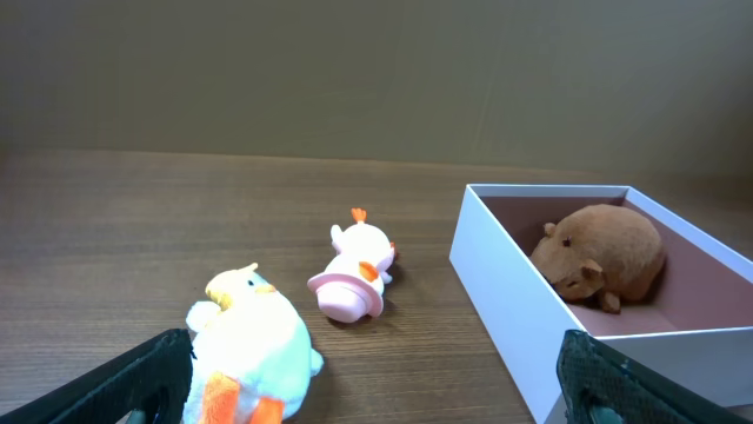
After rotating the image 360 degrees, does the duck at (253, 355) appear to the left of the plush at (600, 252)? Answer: yes
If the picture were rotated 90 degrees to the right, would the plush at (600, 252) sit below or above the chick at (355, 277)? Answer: below
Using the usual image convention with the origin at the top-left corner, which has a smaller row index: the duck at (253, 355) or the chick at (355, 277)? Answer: the chick
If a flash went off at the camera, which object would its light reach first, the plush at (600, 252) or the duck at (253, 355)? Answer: the duck
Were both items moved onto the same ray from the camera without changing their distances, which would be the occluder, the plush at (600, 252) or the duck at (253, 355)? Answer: the duck
